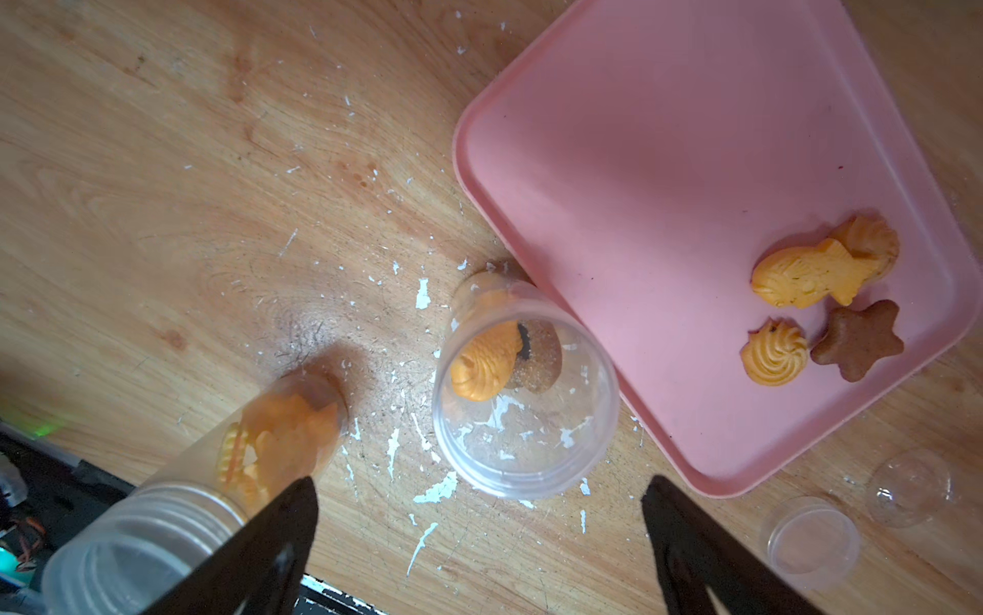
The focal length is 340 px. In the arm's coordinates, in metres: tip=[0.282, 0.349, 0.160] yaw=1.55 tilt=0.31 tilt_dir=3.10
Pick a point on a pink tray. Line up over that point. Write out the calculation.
Pink tray: pixel (684, 133)
Where the gripper would land: (482, 389)
Offset right in the image ≈ 0.124 m
Offset up in the image ≈ 0.127 m
Image right, in the arm's axes = (cos(yaw), sin(yaw)) = (cos(1.55), sin(1.55)) = (0.021, 1.000)
Image up, in the arm's axes = (-sin(yaw), cos(yaw)) = (-1.000, 0.021)
Move = offset right · image right + offset up · image up = 0.124 · (0.021, 1.000) + 0.127 · (-1.000, 0.021) = (-0.124, 0.127) m
New position = tip + move = (0.282, 0.349) + (-0.124, 0.127) = (0.158, 0.476) m
Distance to move = √((-0.124)² + 0.127²) = 0.177 m
Lined up before the move (within 0.02 m)? 0.177 ≥ 0.02, so no
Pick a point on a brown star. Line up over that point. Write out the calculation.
Brown star: pixel (858, 340)
Where the gripper would land: (482, 389)
Offset right in the image ≈ 0.238 m
Offset up in the image ≈ 0.008 m
Image right, in the arm's axes = (cos(yaw), sin(yaw)) = (cos(1.55), sin(1.55)) = (0.021, 1.000)
Image up, in the arm's axes = (-sin(yaw), cos(yaw)) = (-1.000, 0.021)
Move = offset right · image right + offset up · image up = 0.238 · (0.021, 1.000) + 0.008 · (-1.000, 0.021) = (-0.003, 0.238) m
New position = tip + move = (0.282, 0.349) + (-0.003, 0.238) = (0.279, 0.587) m
Distance to move = √((-0.003)² + 0.238²) = 0.238 m
Lined up before the move (within 0.02 m)? 0.238 ≥ 0.02, so no
